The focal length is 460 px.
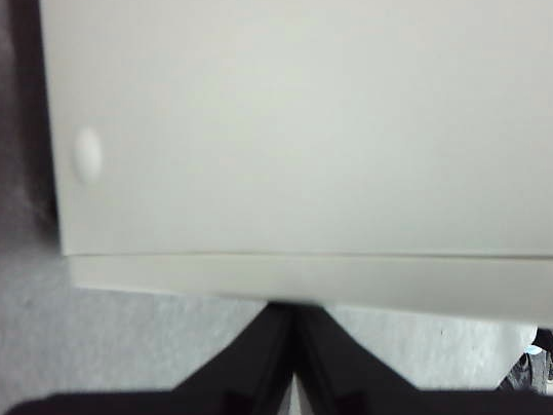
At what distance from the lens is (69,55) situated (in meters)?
0.152

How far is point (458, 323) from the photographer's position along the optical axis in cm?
57.2

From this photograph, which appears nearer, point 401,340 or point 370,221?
point 370,221

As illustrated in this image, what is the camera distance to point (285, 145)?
0.105 m

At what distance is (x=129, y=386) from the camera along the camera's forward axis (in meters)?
0.235

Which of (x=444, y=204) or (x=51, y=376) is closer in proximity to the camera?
(x=444, y=204)

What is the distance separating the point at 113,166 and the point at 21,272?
3.55 inches

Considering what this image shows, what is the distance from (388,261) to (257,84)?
50 millimetres

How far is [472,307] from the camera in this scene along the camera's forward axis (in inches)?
3.40

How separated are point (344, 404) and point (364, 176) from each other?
0.045 meters

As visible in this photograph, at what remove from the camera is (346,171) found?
96mm

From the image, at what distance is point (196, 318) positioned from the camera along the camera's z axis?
0.884ft

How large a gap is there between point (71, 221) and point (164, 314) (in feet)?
0.352

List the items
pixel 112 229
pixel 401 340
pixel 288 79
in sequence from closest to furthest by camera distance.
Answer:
1. pixel 288 79
2. pixel 112 229
3. pixel 401 340

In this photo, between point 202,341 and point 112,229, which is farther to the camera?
point 202,341

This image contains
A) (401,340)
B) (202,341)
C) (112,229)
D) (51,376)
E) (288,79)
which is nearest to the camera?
(288,79)

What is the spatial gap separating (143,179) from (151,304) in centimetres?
12.8

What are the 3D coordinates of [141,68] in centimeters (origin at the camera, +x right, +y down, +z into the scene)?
(-3.8, -3.9, 13.2)

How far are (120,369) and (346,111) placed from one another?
192mm

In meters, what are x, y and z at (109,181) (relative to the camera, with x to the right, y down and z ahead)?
(-0.052, -0.008, 0.147)

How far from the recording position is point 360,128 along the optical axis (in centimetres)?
9.3

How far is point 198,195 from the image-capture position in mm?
124

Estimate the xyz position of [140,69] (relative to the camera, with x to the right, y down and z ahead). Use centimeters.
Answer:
(-3.8, -3.9, 13.3)
